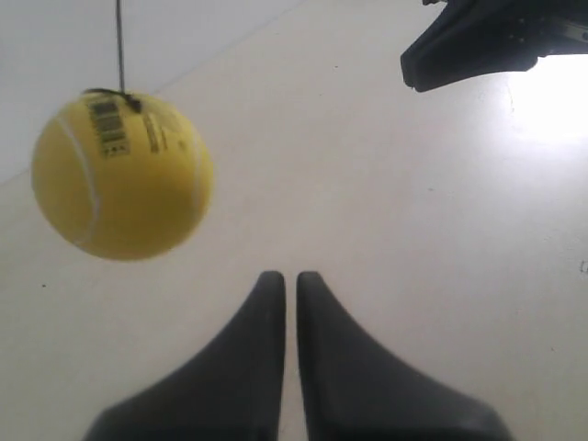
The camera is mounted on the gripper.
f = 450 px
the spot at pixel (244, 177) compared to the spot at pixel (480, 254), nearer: the spot at pixel (480, 254)
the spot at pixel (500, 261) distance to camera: 32.8 cm
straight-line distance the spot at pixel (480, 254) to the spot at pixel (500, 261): 1.4 cm
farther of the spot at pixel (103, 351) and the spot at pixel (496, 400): the spot at pixel (103, 351)
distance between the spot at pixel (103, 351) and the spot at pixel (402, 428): 29.0 cm
